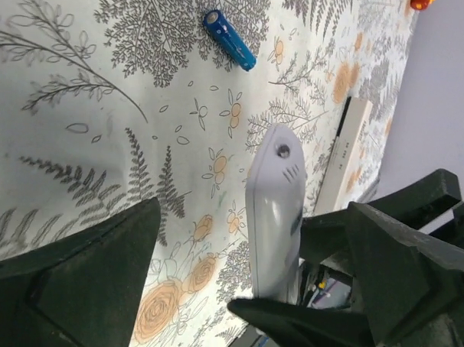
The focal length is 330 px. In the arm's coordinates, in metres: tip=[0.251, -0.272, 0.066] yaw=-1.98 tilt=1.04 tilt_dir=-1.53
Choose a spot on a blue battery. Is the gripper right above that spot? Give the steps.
Blue battery: at (221, 30)
Spot straight below the gripper: (165, 177)
Gap right in the picture: about 0.039 m
Gap up in the picture: about 0.070 m
Picture right, in the arm's axes = (cos(yaw), sin(yaw)) = (cos(-1.98), sin(-1.98)) = (-0.398, -0.917)
Picture up, in the arm's axes = (-sin(yaw), cos(yaw)) = (0.917, -0.398)
Move = gap right * picture right + gap up * picture up = 0.039 * (-0.398, -0.917) + 0.070 * (0.917, -0.398) = (0.049, -0.064) m
Goal = tip + move = (0.251, -0.272) + (0.049, -0.064) = (0.300, -0.336) m
Length of the move = sqrt(0.049^2 + (-0.064)^2) = 0.081 m
Lined up (within 0.02 m)? 0.081 >= 0.02, so no
